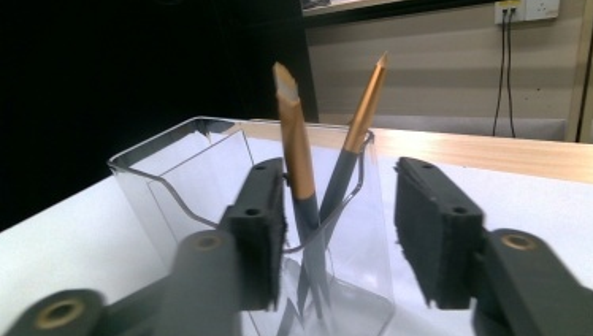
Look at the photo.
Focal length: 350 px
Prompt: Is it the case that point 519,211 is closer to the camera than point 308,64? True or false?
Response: True.

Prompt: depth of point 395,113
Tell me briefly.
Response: From where the picture was taken, point 395,113 is about 1.52 m away.

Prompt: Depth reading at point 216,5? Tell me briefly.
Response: The depth of point 216,5 is 1.30 m.

